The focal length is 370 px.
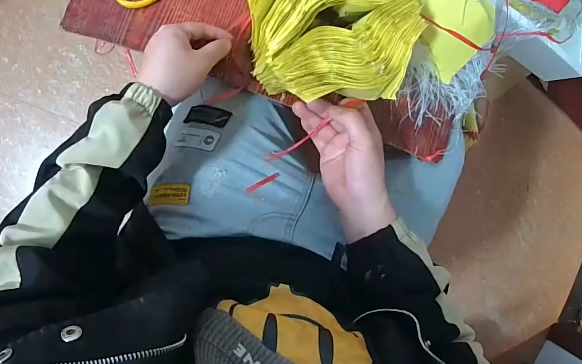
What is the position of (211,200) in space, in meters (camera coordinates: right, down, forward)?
(-0.098, 0.024, 0.448)

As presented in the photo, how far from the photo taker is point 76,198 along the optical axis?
31.1 cm

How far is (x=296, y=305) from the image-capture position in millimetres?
319

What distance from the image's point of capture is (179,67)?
0.353m

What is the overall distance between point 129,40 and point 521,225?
4.222 ft

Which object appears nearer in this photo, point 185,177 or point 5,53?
point 185,177

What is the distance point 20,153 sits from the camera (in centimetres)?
79.6

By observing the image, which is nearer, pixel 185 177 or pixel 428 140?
pixel 185 177

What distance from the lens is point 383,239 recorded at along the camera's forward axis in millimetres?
408

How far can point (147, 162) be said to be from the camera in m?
0.348

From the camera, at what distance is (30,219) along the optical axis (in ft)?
0.955

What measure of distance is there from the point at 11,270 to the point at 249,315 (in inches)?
8.30

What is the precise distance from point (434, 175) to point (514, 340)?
110.1 centimetres

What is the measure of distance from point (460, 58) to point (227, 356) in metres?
0.512

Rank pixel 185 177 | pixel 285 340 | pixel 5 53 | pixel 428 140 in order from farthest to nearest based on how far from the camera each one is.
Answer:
pixel 5 53, pixel 428 140, pixel 185 177, pixel 285 340

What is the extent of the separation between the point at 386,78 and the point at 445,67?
19.6cm

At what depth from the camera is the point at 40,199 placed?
29.5 centimetres

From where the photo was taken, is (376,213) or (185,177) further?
(185,177)

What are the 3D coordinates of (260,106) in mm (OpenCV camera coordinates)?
(-41, -102, 492)

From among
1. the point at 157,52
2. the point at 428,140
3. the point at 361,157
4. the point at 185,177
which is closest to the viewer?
the point at 157,52

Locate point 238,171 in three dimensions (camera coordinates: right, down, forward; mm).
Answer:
(-66, -14, 466)

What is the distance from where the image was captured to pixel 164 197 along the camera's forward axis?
1.478 feet

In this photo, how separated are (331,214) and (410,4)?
28.6cm
